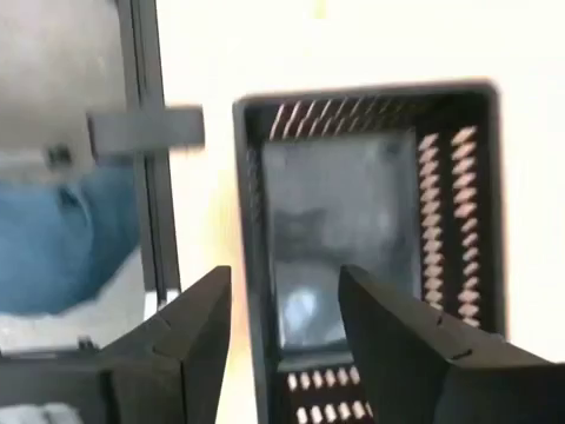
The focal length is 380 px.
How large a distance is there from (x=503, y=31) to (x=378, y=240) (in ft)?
0.461

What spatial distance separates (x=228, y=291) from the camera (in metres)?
0.089

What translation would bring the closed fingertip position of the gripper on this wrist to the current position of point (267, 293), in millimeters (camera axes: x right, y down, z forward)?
(-9, 27, 105)

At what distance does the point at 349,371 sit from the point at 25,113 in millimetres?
825

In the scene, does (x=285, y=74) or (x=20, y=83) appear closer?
(x=285, y=74)

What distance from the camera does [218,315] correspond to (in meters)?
0.081

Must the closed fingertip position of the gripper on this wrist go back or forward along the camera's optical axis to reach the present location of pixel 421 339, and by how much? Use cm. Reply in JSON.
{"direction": "back", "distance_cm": 4.3}

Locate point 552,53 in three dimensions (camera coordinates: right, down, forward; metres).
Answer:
(0.157, -0.093, 0.237)

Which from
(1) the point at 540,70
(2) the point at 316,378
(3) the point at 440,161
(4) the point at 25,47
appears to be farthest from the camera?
(4) the point at 25,47

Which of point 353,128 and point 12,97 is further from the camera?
point 12,97

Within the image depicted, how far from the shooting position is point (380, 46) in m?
0.218

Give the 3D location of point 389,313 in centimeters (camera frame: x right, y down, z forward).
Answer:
(2.1, 2.0, 7.7)

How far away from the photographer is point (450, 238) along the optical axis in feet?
0.617

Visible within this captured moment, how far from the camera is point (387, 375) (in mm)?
79

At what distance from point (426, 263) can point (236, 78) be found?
142 mm

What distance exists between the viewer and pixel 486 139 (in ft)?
0.534

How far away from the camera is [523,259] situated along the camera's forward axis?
24.5cm

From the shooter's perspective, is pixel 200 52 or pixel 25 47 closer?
pixel 200 52

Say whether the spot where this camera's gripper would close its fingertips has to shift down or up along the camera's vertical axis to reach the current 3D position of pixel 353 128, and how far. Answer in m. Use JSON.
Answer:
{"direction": "up", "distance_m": 0.062}

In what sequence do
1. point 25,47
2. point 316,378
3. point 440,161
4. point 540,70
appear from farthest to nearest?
1. point 25,47
2. point 540,70
3. point 316,378
4. point 440,161

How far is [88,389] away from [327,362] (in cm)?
20.6

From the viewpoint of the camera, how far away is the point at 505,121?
0.235 m

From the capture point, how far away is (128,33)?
0.634ft

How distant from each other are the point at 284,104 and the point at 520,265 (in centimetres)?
18.6

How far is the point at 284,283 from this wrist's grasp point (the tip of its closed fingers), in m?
0.111

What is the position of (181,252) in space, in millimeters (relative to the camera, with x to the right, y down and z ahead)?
(-56, 23, 208)
